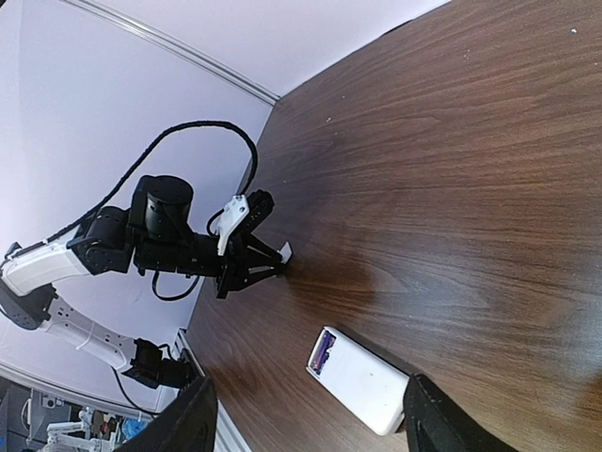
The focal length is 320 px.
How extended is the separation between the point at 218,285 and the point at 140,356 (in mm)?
308

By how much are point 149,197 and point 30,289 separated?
0.287m

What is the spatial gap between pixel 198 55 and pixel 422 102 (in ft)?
2.367

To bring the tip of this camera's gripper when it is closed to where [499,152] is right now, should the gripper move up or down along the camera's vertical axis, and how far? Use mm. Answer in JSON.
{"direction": "up", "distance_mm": 118}

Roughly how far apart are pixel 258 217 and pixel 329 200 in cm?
11.1

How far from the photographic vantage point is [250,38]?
69.5cm

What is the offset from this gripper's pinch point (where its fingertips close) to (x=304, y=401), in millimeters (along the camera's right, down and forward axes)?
(-3, 145, 229)

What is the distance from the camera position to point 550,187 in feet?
0.627

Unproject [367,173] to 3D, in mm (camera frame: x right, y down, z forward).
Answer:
(78, -63, 393)

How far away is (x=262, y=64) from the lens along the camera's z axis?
0.796m

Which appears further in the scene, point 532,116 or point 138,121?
point 138,121

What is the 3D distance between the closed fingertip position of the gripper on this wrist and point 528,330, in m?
0.170

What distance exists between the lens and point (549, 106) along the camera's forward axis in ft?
0.677

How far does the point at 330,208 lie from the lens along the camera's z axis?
0.432m

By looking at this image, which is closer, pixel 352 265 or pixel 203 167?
pixel 352 265

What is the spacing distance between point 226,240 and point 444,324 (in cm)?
26.8

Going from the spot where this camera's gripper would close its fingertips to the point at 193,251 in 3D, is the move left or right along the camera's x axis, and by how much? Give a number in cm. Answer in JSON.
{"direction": "left", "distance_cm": 14.2}

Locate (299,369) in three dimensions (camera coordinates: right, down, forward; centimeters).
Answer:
(-0.7, 17.2, 35.2)

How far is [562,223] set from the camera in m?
0.176

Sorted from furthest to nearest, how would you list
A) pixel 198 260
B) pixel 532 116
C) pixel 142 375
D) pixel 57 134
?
pixel 57 134 → pixel 142 375 → pixel 198 260 → pixel 532 116

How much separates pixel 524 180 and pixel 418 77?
0.756ft

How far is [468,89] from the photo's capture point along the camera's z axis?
0.966 feet

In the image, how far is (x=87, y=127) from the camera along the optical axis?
669mm

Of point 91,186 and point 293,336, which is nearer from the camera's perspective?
point 293,336

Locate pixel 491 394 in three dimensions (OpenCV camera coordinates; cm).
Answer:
(12.9, 11.8, 17.3)

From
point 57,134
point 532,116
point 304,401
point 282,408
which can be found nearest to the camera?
point 532,116

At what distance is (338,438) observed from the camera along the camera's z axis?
0.262 m
